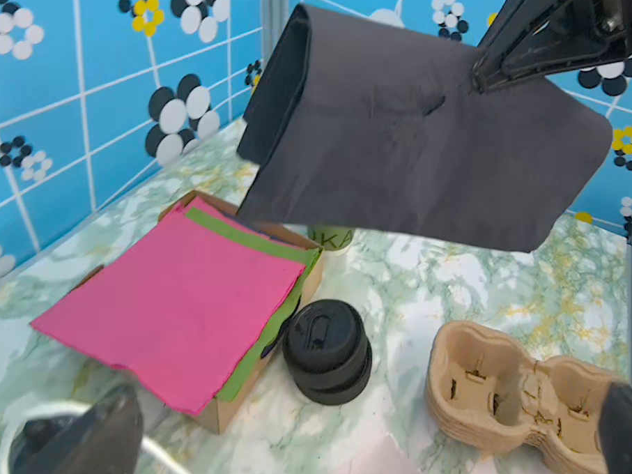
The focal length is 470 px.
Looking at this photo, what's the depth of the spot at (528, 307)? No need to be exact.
~0.62m
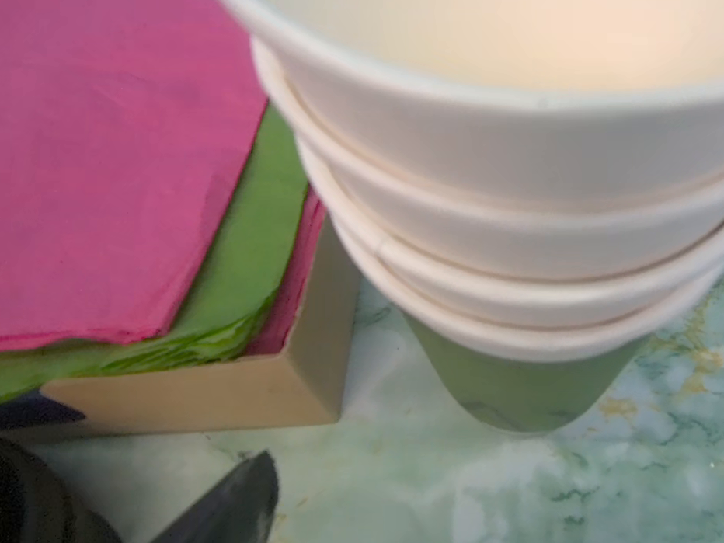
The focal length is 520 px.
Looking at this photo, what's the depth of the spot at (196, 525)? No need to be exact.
~0.09m
